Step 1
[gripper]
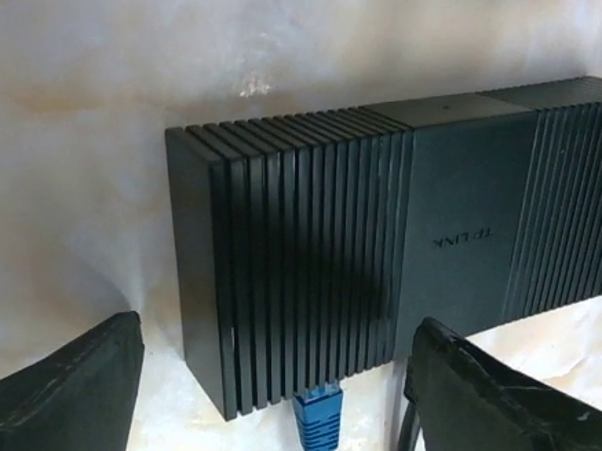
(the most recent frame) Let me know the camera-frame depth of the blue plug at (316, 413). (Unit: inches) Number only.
6.6

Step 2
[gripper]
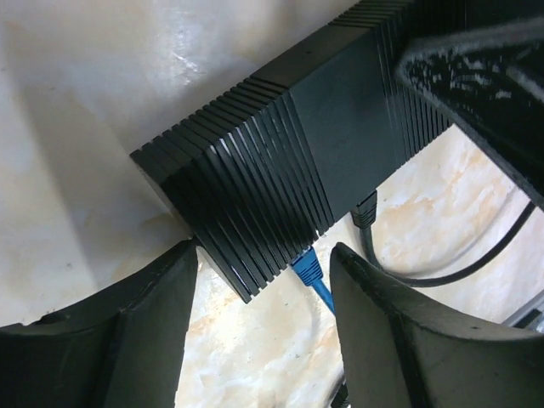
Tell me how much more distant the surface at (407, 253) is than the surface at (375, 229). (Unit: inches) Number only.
1.4

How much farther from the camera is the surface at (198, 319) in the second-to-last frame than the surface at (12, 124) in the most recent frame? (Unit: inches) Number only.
1.6

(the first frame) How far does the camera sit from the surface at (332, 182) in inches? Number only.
5.2

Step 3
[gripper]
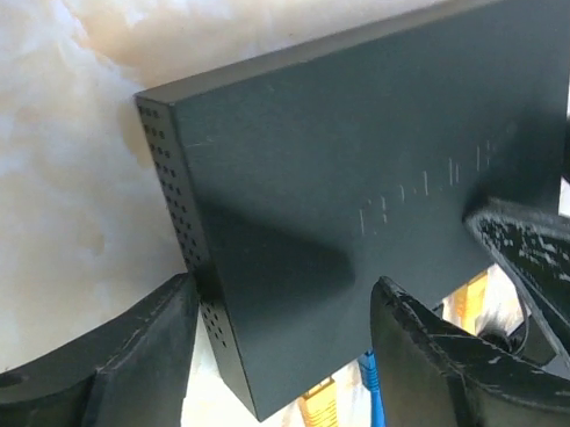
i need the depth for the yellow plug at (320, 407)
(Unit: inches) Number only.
7.2

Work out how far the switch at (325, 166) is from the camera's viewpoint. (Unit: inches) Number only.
5.4

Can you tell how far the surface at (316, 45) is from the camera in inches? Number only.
5.5

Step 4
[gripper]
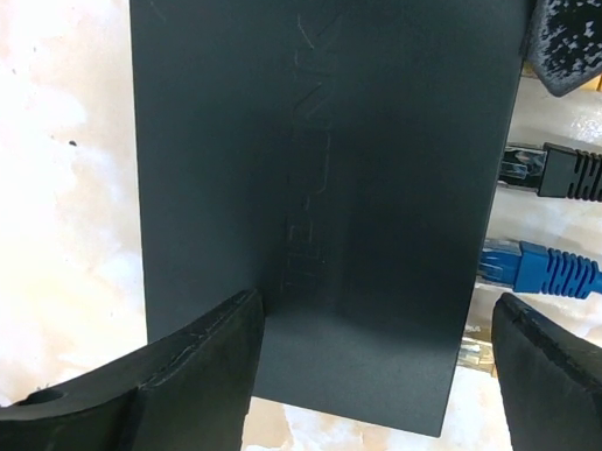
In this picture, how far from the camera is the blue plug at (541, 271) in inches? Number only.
5.3

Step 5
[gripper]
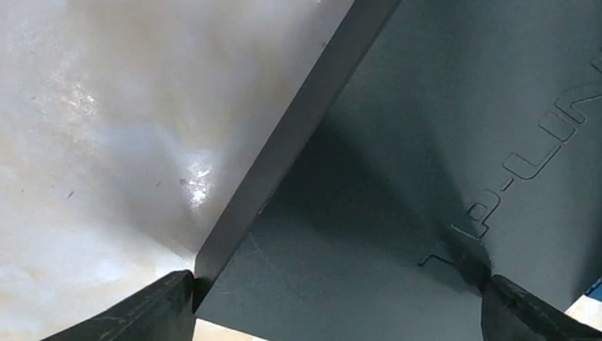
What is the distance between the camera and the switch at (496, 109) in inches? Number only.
4.7

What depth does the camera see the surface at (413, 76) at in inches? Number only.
4.5

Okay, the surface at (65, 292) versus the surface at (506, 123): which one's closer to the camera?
surface at (506, 123)

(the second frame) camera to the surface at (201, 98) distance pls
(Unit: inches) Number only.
5.0

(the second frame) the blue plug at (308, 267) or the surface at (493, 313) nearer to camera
blue plug at (308, 267)

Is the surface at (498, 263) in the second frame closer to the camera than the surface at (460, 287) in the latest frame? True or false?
false

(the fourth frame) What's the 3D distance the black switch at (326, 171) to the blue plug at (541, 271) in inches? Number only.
2.6

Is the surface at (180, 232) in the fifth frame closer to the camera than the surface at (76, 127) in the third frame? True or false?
false

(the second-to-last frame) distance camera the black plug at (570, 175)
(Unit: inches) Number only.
4.9

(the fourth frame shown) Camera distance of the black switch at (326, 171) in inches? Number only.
5.3

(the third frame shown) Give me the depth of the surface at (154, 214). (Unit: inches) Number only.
5.5

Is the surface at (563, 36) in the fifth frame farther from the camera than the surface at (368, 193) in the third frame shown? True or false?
false

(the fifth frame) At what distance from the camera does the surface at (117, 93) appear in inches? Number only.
5.2

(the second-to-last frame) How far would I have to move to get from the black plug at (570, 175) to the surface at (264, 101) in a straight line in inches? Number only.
3.2

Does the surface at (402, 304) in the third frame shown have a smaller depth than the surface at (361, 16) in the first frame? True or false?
true

